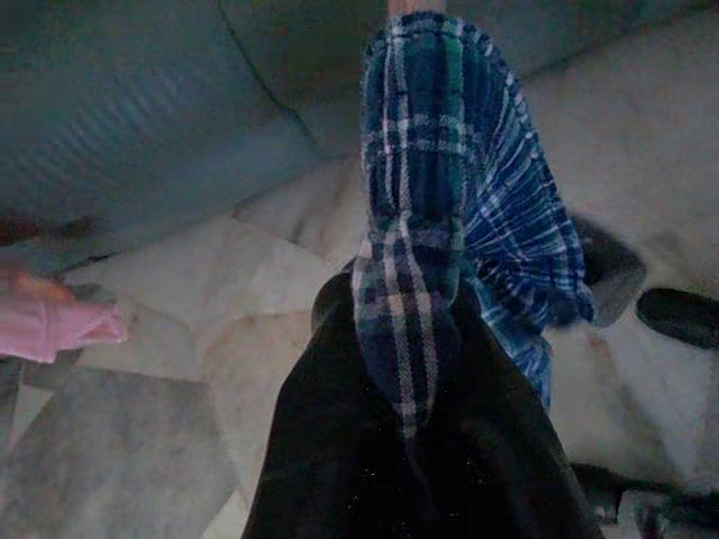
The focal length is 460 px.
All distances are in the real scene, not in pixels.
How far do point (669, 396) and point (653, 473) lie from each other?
102mm

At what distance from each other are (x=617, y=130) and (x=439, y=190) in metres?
0.805

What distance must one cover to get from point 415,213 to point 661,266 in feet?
2.386

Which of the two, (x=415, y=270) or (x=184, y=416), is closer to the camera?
(x=415, y=270)

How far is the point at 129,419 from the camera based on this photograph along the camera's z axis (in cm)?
85.4

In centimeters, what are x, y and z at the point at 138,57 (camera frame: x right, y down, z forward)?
(-24.9, -23.5, 50.1)

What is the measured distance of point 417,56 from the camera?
70mm

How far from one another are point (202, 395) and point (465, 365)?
84.8 cm

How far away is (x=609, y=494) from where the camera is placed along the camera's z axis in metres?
0.547

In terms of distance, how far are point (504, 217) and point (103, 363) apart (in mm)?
984

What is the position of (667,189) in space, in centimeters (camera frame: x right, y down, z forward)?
(46.6, -12.0, 68.1)

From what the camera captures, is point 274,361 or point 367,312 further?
point 274,361

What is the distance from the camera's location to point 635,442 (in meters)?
0.597

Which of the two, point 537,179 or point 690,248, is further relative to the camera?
point 690,248

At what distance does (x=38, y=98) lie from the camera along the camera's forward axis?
52.5 centimetres

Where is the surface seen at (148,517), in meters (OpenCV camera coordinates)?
(-0.374, 0.438, 0.787)

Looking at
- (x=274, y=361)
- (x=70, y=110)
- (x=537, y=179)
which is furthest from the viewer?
(x=274, y=361)

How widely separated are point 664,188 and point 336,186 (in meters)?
0.545

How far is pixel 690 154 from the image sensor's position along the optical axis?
68.6cm

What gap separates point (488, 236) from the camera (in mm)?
129

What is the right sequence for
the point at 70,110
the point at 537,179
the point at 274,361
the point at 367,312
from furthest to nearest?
the point at 274,361 → the point at 70,110 → the point at 537,179 → the point at 367,312

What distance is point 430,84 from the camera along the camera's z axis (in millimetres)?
70

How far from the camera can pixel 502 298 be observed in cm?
14.2
